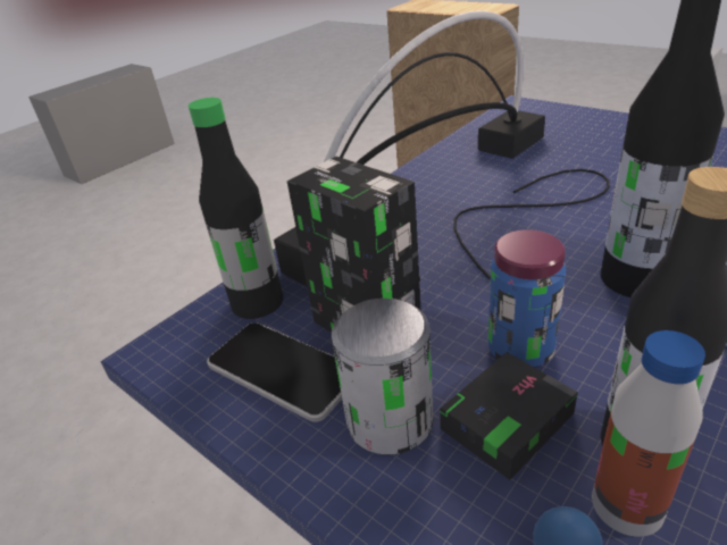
In camera coordinates, the jar at pixel (526, 295) has a depth of 0.469 metres.
The bottle at pixel (650, 435) appears at a camera distance of 0.330 metres.
By my estimate, the point at (414, 214) is 0.498 metres from the camera.
The camera sees the point at (407, 391) at a depth of 0.418 metres.
From where the picture was taken, the point at (332, 369) is about 0.535 metres away.
From the lens, the point at (147, 505) is about 1.528 metres away.
